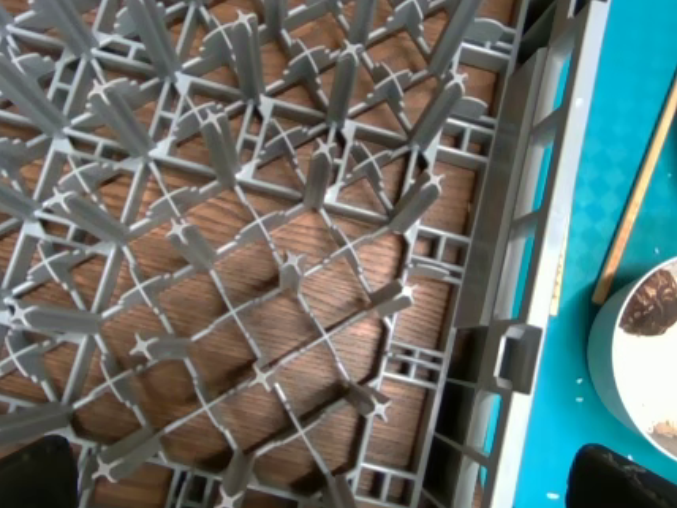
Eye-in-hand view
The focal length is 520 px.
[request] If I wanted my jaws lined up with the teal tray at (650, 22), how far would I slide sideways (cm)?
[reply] Best guess: 22.6 cm right.
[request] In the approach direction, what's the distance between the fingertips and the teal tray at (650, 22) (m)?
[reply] Estimated 0.326 m.
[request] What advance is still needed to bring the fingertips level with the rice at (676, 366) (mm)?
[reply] Something like 193 mm.
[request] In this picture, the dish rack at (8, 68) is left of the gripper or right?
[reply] Left, no doubt.
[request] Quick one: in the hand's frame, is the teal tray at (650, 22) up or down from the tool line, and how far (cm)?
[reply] It's 7.9 cm up.
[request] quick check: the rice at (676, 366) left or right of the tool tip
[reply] Right, as far as I can tell.
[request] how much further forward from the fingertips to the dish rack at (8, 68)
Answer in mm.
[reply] It's 182 mm.
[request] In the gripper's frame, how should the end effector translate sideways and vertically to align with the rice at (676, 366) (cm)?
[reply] Move 22.0 cm right and 11.4 cm down.
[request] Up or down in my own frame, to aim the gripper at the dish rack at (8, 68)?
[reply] Go up.
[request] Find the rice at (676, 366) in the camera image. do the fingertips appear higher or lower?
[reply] In the camera image, the fingertips appear lower than the rice at (676, 366).
